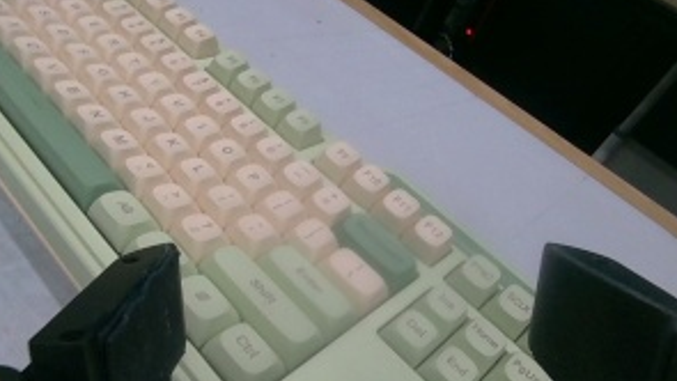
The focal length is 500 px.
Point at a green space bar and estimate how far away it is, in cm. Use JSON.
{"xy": [69, 159], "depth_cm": 19.0}
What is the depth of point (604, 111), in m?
1.502
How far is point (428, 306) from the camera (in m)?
0.192
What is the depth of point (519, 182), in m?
0.360
